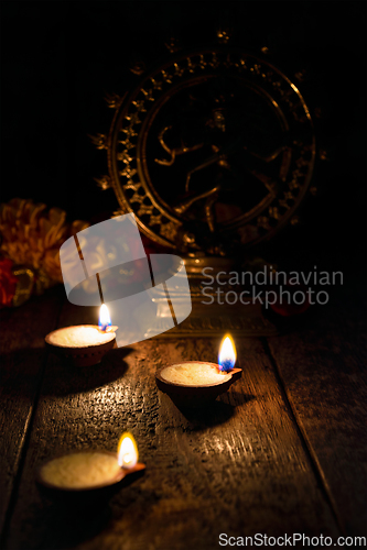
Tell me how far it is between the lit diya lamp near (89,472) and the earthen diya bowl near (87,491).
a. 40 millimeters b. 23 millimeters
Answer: b
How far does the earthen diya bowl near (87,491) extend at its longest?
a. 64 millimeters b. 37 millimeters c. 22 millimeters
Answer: a
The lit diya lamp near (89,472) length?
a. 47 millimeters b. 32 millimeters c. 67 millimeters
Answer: c
